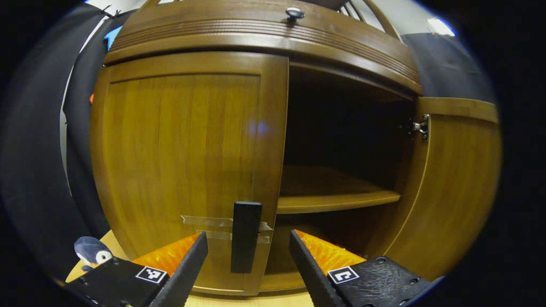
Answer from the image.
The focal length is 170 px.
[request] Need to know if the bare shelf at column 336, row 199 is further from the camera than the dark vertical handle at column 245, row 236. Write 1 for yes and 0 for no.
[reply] 1
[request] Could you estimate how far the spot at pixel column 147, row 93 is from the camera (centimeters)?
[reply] 14.4 centimeters.
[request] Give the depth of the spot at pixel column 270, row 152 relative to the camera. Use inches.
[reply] 7.6 inches.
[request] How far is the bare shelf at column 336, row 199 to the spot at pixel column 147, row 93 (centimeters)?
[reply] 30.3 centimeters.
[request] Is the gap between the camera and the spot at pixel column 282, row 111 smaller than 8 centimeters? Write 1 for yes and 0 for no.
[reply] 0
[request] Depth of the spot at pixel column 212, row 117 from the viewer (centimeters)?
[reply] 17.0 centimeters.
